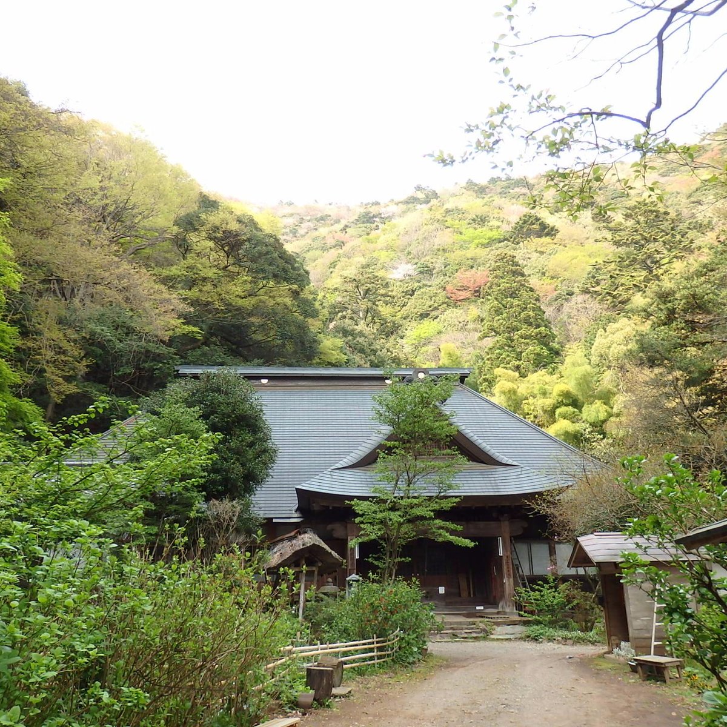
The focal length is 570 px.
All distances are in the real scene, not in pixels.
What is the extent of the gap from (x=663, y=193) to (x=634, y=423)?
1182cm

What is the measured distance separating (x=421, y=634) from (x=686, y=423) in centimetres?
833

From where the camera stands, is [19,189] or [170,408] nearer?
[170,408]

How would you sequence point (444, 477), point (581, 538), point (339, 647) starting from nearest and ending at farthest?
point (339, 647) < point (581, 538) < point (444, 477)

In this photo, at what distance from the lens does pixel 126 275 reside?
15.5 m

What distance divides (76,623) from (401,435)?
28.9 feet

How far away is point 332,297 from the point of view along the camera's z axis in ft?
124

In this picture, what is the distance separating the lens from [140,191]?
21375mm

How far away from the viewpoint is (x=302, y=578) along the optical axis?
911 cm

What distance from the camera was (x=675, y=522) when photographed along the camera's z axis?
3477mm

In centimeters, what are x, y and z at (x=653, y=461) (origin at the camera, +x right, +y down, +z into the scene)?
(584, 198, 1156)

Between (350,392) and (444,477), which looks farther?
(350,392)

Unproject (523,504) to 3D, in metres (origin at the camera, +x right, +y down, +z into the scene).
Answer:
(3.63, 3.19, 13.02)

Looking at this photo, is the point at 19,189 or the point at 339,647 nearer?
the point at 339,647

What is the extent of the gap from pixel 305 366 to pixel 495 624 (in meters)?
13.7

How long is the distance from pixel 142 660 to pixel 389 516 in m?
6.78

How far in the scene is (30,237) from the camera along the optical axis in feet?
44.7

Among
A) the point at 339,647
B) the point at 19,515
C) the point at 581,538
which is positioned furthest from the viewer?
the point at 581,538

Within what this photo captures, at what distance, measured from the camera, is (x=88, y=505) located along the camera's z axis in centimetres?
462

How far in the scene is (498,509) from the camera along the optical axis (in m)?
13.4

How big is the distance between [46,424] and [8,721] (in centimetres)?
380

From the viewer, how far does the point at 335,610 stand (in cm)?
878

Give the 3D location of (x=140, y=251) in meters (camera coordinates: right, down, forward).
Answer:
(-8.53, -4.30, 22.02)
